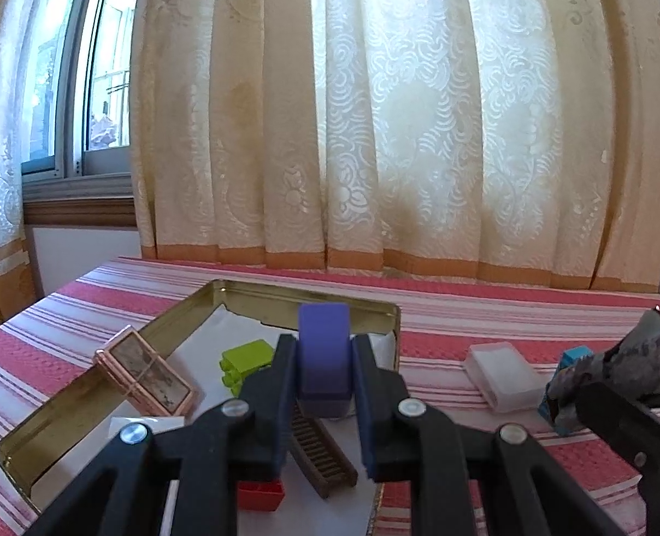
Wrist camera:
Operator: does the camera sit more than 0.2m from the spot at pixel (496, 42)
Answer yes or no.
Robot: yes
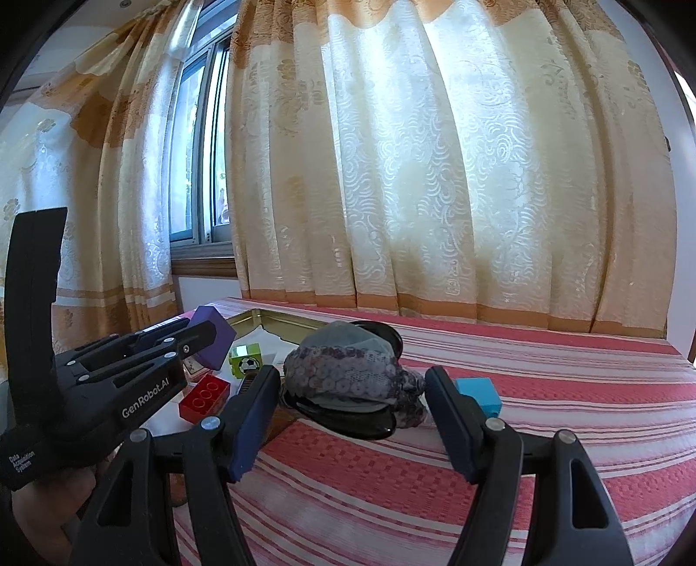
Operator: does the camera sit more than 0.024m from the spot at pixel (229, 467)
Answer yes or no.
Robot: yes
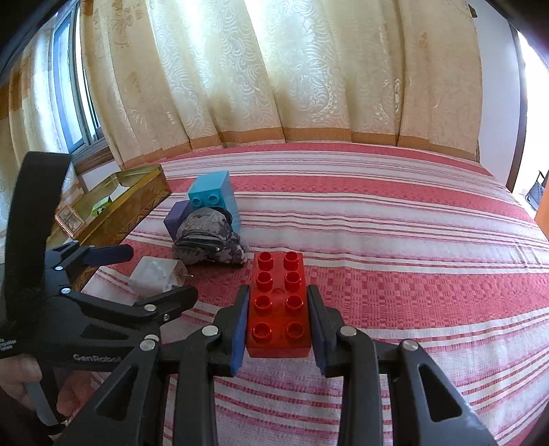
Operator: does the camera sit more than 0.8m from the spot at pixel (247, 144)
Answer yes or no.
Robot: no
